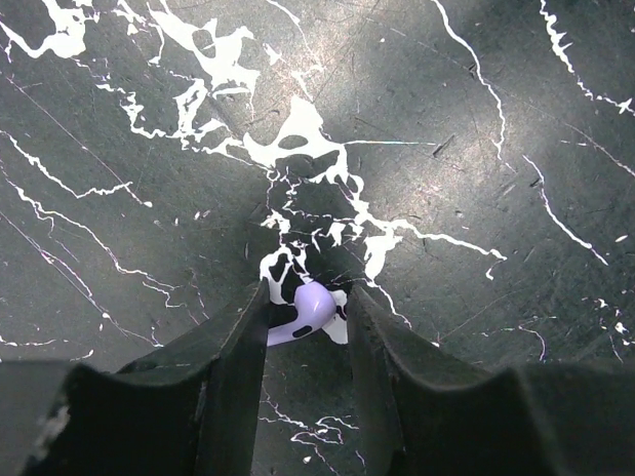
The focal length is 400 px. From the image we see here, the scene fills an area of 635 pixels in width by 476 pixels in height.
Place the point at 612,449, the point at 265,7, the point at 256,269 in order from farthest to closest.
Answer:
the point at 256,269
the point at 265,7
the point at 612,449

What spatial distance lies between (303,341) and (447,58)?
0.113 meters

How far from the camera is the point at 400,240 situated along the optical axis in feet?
0.483

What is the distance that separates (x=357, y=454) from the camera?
9.4cm

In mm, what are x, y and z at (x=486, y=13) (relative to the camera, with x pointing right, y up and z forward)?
(55, 73, 130)

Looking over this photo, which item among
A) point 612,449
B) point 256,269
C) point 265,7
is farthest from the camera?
point 256,269

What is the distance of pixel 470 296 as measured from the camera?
15.3 cm

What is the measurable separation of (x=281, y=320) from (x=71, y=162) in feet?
0.309

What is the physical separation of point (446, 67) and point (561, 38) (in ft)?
0.126

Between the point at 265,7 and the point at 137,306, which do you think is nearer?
the point at 265,7

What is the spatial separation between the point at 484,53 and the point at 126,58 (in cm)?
11.9

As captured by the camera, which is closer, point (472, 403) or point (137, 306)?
point (472, 403)

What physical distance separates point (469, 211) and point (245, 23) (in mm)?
100

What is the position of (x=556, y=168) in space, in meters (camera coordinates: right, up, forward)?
(0.084, 0.024, 0.142)

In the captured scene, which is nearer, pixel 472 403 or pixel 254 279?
pixel 472 403

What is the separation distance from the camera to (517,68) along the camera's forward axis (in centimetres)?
13.4

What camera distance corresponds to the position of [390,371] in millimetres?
70

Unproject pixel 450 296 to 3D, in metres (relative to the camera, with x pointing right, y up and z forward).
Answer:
(0.050, -0.022, 0.153)

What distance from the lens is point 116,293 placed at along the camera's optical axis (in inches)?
5.91

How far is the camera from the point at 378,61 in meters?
0.133

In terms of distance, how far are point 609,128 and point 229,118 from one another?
131 millimetres

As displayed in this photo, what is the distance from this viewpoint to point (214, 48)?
13.1cm

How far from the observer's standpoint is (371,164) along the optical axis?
141 mm
